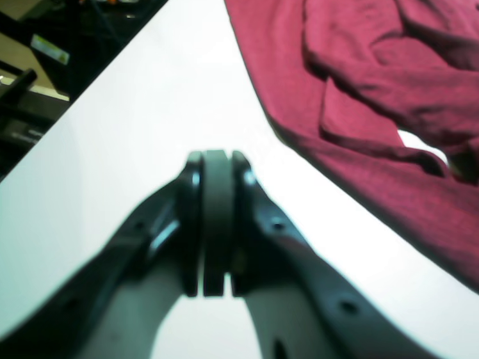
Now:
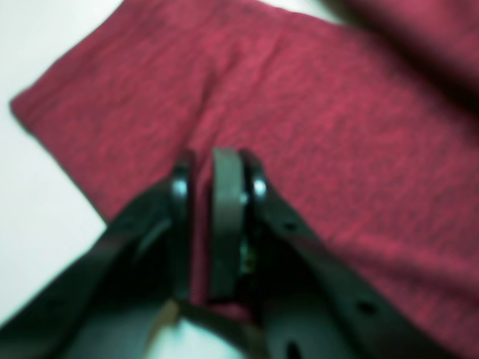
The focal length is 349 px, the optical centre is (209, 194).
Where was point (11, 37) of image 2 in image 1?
[164, 91]
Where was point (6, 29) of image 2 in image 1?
[161, 88]
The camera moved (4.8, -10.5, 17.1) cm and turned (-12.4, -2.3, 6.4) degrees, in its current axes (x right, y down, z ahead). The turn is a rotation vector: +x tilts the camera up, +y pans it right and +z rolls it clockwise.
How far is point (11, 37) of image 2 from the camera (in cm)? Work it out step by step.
In image 1: (164, 91)
Lens distortion: small
Corrected for the turn = (164, 91) rotated by (12.4, 2.3, -6.4) degrees = (158, 8)
Shift in x = 158 - 11 = 147 px
Pixels from centre = 158 - 209 = -51 px
Depth = (focal length × move right - pixels from centre × move ahead) / shift = (349 × 4.8 - (-51) × 17.1) / 147 = (1675.2 - (-872.1)) / 147 = 2547.3 / 147 = 17.3 cm
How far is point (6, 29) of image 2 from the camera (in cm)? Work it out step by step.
In image 1: (161, 88)
Lens distortion: small
Corrected for the turn = (161, 88) rotated by (12.4, 2.3, -6.4) degrees = (154, 5)
Shift in x = 154 - 6 = 148 px
Pixels from centre = 154 - 209 = -55 px
Depth = (focal length × move right - pixels from centre × move ahead) / shift = (349 × 4.8 - (-55) × 17.1) / 148 = (1675.2 - (-940.5)) / 148 = 2615.7 / 148 = 17.7 cm
